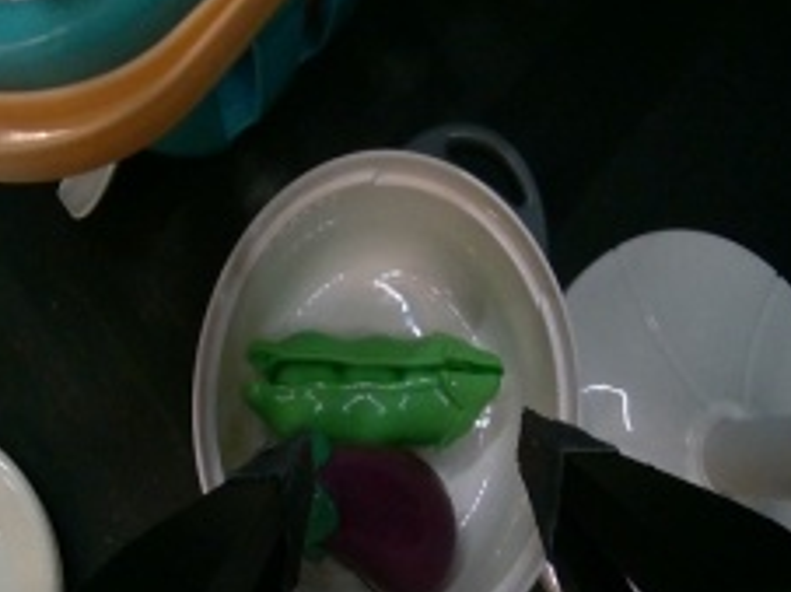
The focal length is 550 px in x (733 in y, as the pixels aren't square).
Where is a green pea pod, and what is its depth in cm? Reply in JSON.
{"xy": [372, 390], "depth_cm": 17.3}
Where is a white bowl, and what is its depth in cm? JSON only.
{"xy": [393, 243], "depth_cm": 19.3}
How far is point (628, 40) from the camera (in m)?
0.230
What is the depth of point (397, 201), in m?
0.182
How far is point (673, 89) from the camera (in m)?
0.229
